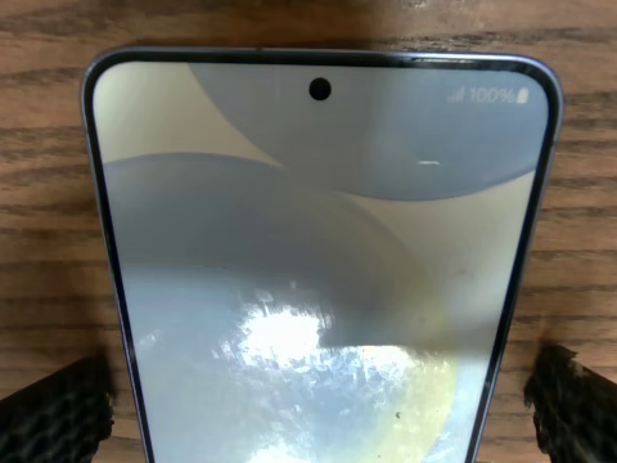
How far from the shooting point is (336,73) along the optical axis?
2.75 inches

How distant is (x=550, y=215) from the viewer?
7.9 centimetres

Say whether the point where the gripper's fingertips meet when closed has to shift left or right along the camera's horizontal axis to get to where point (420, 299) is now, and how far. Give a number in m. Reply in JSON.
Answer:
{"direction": "right", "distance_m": 0.024}

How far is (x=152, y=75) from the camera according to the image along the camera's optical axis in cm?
7.0

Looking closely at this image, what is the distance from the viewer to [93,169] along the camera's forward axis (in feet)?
0.25

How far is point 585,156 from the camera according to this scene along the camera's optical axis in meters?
0.07

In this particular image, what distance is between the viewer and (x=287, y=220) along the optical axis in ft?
0.27

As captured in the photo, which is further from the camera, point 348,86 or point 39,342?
point 39,342

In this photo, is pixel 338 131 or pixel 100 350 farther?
pixel 100 350

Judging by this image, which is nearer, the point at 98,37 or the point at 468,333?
the point at 98,37

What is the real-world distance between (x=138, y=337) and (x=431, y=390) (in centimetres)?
6.7

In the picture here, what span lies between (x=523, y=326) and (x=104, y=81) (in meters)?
0.10

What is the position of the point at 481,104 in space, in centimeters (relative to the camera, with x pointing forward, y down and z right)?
(7.1, -2.2, 3.0)

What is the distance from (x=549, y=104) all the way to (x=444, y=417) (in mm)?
72

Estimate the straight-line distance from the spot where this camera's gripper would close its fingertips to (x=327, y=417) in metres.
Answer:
0.01

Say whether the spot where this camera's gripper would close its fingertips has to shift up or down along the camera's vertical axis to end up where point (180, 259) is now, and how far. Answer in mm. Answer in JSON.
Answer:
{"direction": "up", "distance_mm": 28}

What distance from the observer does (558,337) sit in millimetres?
91

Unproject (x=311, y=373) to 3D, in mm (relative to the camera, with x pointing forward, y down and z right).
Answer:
(94, 32, 1)

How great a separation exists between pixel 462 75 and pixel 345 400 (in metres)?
0.07

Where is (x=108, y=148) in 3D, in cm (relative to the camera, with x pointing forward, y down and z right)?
(7.5, -1.5, -3.6)

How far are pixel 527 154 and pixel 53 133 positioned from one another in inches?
3.35

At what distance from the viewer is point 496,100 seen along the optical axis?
7.1 cm

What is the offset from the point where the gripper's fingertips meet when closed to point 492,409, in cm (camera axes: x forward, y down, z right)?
(0.4, 0.9, 4.5)

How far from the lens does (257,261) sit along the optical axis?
0.276ft
